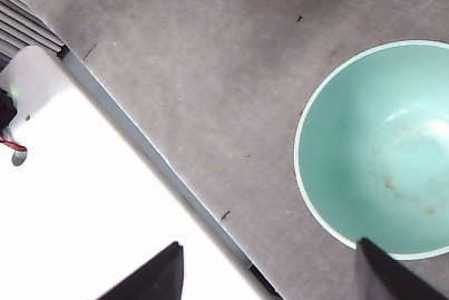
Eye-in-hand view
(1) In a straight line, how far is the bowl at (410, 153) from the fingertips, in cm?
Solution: 21.3 centimetres
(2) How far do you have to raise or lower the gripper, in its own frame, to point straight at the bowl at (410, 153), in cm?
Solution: 5.2 centimetres down
